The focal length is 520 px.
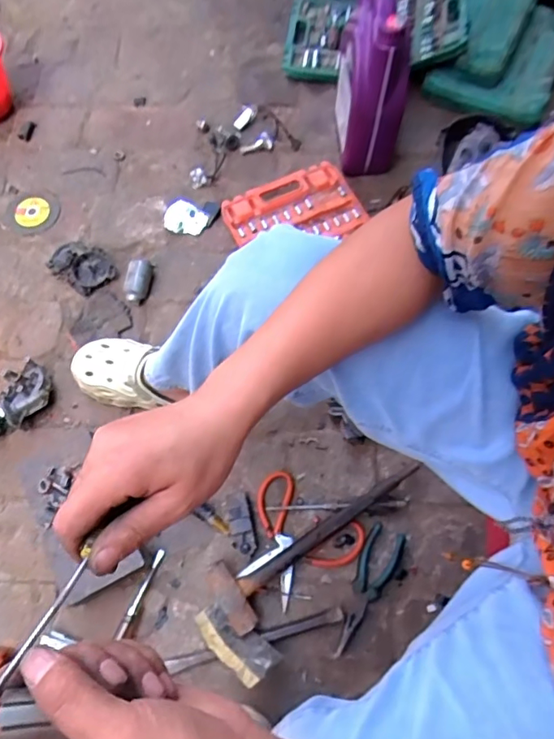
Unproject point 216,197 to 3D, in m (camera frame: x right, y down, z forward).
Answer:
(-0.118, -0.336, 1.010)

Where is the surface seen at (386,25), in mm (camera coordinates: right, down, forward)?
(160, -503, 755)

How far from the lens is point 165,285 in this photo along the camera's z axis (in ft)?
3.041

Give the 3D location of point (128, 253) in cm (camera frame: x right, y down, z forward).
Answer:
(-27.3, -21.3, 94.9)

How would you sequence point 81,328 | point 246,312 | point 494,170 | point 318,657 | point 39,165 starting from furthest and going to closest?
1. point 39,165
2. point 81,328
3. point 318,657
4. point 246,312
5. point 494,170

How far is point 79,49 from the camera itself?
3.588 ft

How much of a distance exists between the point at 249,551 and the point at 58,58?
1.065 meters

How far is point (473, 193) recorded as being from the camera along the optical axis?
1.083ft

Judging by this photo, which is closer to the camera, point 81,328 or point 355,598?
point 355,598

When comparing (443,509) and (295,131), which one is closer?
(443,509)

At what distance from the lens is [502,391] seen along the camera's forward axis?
0.465 metres

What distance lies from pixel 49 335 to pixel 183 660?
1.844 feet

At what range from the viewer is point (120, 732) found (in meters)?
0.220

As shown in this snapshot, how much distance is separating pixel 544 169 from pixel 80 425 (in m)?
0.765

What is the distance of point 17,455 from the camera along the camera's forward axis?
2.712ft

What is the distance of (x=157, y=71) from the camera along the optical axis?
109.0cm

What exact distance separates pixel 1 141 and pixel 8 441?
23.77 inches

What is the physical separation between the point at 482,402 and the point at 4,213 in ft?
3.019

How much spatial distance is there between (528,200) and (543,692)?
1.130 ft

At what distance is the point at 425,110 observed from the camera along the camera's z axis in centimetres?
105.0

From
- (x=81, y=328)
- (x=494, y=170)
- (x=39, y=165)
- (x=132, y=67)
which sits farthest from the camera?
(x=132, y=67)

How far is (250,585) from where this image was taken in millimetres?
742

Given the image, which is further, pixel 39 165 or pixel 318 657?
pixel 39 165
